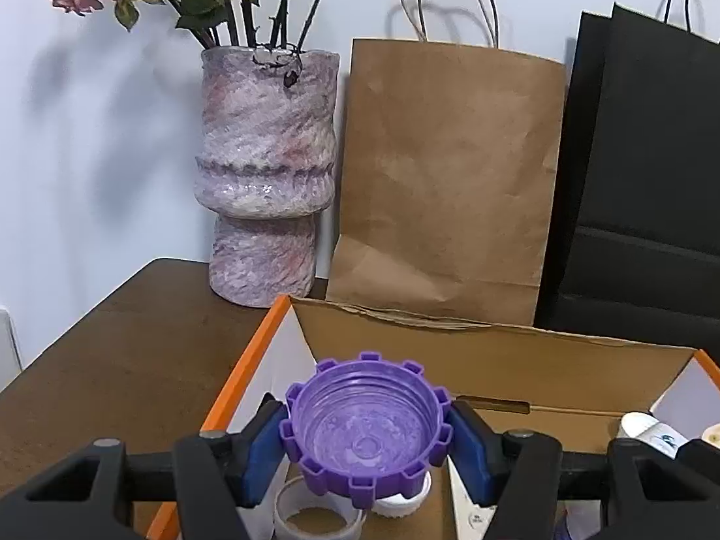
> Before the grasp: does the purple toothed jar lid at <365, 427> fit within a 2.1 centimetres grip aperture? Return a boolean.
false
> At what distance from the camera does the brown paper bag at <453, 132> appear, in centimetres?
42.3 centimetres
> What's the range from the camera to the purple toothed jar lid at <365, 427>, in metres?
0.144 metres
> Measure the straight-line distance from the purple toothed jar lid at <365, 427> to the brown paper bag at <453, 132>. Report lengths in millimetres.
344 millimetres
